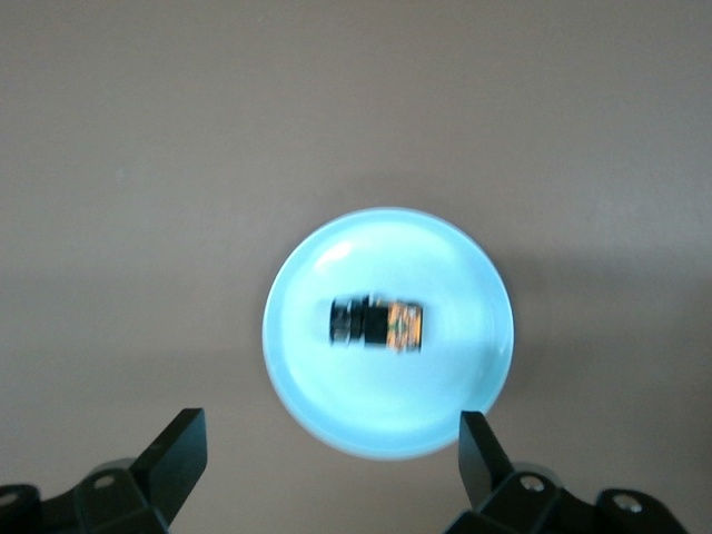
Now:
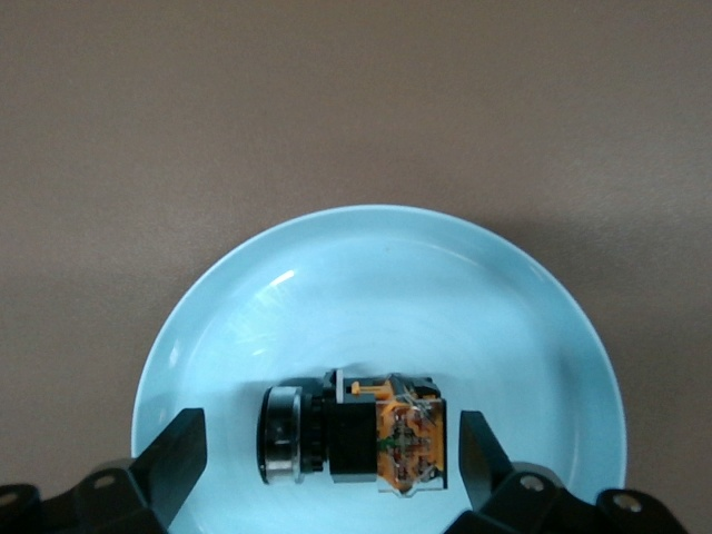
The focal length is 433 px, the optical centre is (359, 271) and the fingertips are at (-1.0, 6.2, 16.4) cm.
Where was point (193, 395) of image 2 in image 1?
[293, 307]
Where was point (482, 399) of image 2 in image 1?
[444, 316]
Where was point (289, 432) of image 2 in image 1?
[345, 319]
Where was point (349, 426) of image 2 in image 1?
[374, 318]
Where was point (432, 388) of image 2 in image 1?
[416, 304]
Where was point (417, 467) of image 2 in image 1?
[406, 340]
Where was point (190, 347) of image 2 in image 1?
[291, 281]
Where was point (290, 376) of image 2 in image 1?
[345, 293]
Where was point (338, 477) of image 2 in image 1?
[368, 344]
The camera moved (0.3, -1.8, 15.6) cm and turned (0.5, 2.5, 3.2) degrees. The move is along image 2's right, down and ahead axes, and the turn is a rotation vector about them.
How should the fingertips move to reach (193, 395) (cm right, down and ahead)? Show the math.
Match in image 1: (293, 307)
Lens distortion: small
Corrected for the turn = (293, 307) rotated by (-0.5, -2.5, -3.2) degrees = (276, 315)
Disparity in x = 276 - 193 = 83 px
Pixels from centre = 276 - 359 = -83 px
Depth = (focal length * move right - pixels from centre * move ahead) / disparity = (433 * 0.3 - (-83) * 15.6) / 83 = (129.9 - (-1294.8)) / 83 = 1424.7 / 83 = 17.2 cm
Right of the camera = (x - centre x) * depth / focal length = (193 - 359) * 17.2 / 433 = -6.6 cm
Down from the camera = (y - centre y) * depth / focal length = (395 - 271) * 17.2 / 433 = 4.9 cm
From the fingertips = (right, down, depth) - fingertips = (-6.6, 4.9, 17.2) - (-1.0, 6.2, 16.4) = (-5.6, -1.3, 0.8) cm
Would closing now pinch that exact spot? no
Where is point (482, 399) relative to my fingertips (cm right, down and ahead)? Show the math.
Match in image 1: (444, 316)
Lens distortion: small
Corrected for the turn = (444, 316) rotated by (-0.5, -2.5, -3.2) degrees = (427, 315)
Disparity in y = 315 - 399 = -84 px
Pixels from centre = 315 - 271 = 44 px
Depth = (focal length * move down - pixels from centre * move ahead) / disparity = (433 * (-1.8) - 44 * 15.6) / (-84) = (-779.4 - 686.4) / (-84) = -1465.8 / (-84) = 17.4 cm
Right of the camera = (x - centre x) * depth / focal length = (482 - 359) * 17.4 / 433 = 4.9 cm
Down from the camera = (y - centre y) * depth / focal length = (399 - 271) * 17.4 / 433 = 5.1 cm
From the fingertips = (right, down, depth) - fingertips = (4.9, 5.1, 17.4) - (-1.0, 6.2, 16.4) = (5.9, -1.1, 1.0) cm
Would closing now pinch that exact spot? no
